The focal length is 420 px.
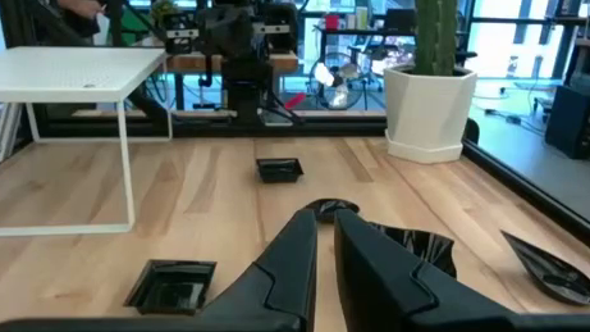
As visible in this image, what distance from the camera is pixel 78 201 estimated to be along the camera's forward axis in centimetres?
50.0

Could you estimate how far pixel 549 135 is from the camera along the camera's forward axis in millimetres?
3385

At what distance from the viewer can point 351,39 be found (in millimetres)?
4545

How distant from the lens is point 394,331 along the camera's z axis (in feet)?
0.215

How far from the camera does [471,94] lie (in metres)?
0.636

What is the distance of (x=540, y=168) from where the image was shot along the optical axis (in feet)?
9.787

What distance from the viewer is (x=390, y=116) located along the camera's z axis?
2.217ft

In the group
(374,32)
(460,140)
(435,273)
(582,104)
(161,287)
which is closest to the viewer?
(435,273)

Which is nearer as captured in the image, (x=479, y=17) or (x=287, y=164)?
(x=287, y=164)

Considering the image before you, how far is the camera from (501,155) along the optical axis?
3182 millimetres

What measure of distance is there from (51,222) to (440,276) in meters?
0.483

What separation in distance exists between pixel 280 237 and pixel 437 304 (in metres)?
0.036

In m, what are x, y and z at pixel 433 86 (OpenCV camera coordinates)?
(0.201, -0.116, 0.607)

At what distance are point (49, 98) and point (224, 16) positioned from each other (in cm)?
25.4

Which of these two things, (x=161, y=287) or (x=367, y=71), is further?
(x=367, y=71)

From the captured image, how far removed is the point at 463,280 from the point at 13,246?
0.437 m

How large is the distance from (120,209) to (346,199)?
27.3 cm

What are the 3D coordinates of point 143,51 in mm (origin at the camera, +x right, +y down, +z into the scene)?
(-231, -174, 632)

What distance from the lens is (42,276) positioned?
0.370m

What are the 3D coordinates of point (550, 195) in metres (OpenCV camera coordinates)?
(0.323, 0.037, 0.524)

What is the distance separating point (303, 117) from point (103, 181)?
395 millimetres

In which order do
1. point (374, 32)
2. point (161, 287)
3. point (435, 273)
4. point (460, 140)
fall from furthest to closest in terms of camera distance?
point (374, 32) > point (460, 140) > point (161, 287) > point (435, 273)

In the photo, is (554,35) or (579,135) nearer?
(579,135)
